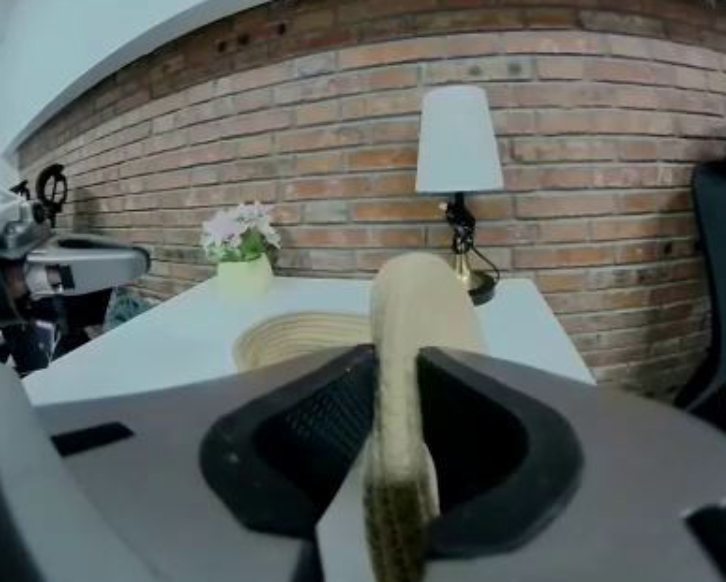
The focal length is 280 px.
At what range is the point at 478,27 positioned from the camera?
0.39 meters

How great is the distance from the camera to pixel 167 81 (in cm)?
63.8

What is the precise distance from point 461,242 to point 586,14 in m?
0.59

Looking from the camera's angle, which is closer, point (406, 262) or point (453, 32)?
point (406, 262)

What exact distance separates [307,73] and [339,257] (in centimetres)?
45.5

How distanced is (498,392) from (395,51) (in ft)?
2.15

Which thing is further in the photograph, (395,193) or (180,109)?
(180,109)

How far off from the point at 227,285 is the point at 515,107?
2.496 ft

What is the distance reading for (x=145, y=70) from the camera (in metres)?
0.64

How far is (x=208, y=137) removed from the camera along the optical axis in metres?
0.67

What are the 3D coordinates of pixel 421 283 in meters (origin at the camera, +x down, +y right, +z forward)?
(-0.003, 0.026, 0.127)

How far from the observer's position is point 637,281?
51.8cm

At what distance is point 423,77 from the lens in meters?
0.47

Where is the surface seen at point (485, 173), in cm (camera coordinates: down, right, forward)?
(-18.1, 19.6, 39.4)

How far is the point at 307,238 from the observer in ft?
2.31

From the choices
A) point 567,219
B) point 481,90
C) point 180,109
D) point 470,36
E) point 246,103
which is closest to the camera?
point 481,90

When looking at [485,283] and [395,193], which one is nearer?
[485,283]

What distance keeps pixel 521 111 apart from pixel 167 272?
1.18 metres

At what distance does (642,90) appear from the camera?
334 millimetres

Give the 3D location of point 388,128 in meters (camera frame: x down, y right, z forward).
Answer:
(-0.347, 0.050, 0.537)

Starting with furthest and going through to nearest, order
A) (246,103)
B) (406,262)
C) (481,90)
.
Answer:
(246,103)
(481,90)
(406,262)

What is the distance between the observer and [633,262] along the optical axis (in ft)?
1.65

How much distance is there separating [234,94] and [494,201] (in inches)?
28.12
